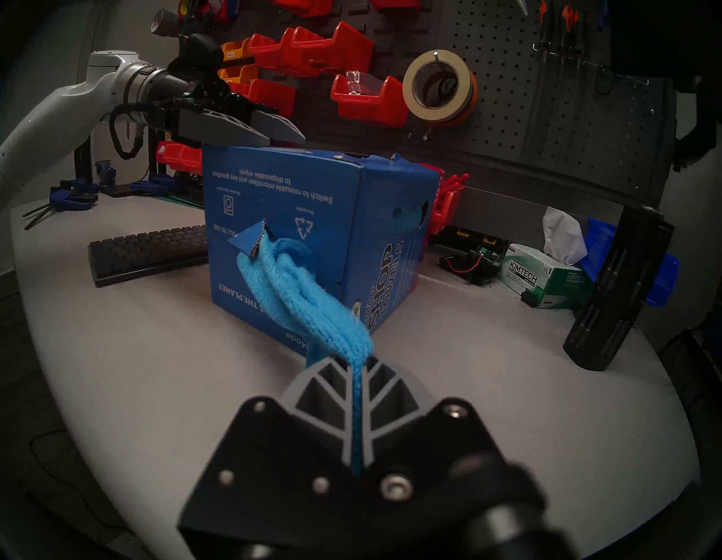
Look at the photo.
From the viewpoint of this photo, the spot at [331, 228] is 20 centimetres away.
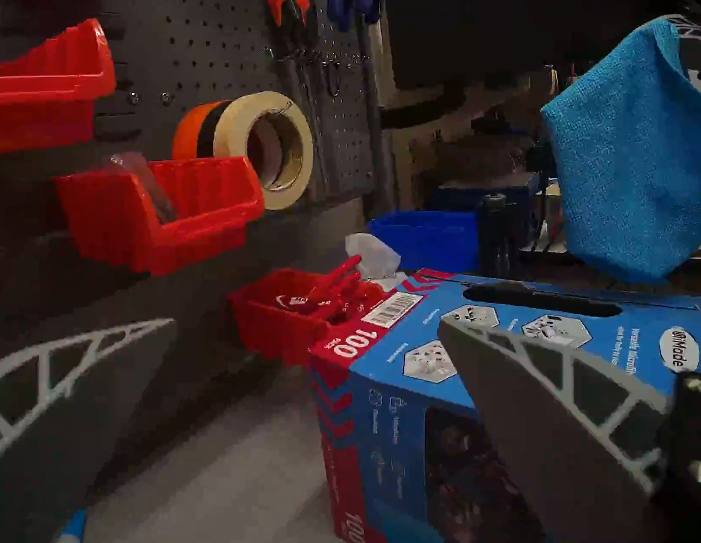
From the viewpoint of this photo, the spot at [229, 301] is 47 centimetres away.
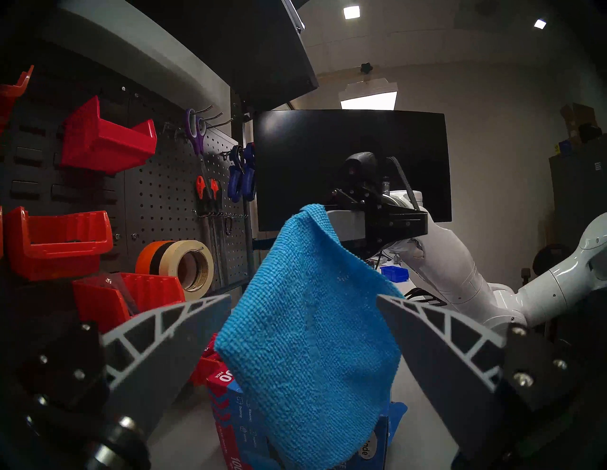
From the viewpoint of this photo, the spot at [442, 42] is 191 centimetres away.
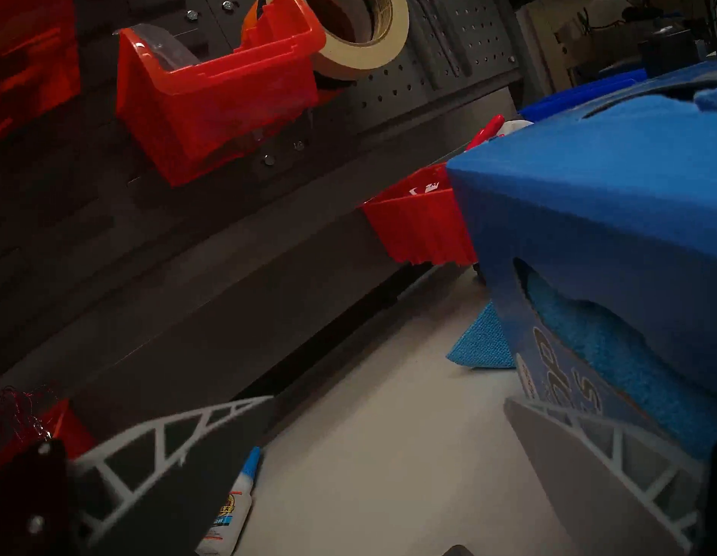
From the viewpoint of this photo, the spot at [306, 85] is 22 centimetres away.
